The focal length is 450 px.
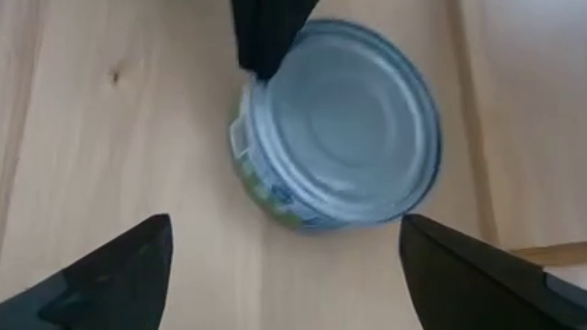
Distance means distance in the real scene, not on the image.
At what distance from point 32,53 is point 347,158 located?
12.7 cm

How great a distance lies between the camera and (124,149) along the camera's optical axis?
16.9 centimetres

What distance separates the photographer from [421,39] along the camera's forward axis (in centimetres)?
25.4

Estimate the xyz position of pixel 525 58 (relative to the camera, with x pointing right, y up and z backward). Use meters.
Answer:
(0.139, 0.064, -0.286)

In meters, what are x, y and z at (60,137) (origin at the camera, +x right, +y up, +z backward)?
(-0.087, 0.010, -0.159)

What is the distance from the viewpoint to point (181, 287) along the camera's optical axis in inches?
6.44

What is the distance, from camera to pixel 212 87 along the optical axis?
0.192m

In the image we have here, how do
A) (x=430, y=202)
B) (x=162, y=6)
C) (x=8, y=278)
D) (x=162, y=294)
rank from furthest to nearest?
(x=430, y=202)
(x=162, y=6)
(x=8, y=278)
(x=162, y=294)

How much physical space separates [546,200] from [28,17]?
26.7 centimetres

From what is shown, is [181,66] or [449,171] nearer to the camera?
[181,66]

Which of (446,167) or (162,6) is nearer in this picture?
(162,6)

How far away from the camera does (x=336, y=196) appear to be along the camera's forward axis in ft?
0.540

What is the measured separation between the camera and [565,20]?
315 millimetres

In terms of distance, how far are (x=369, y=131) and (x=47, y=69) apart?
127 millimetres

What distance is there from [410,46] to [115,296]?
218 mm

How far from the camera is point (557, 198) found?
0.856 ft

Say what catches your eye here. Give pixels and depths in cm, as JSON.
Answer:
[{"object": "green label", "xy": [279, 198], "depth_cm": 16.6}]

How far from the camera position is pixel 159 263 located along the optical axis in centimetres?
9.1
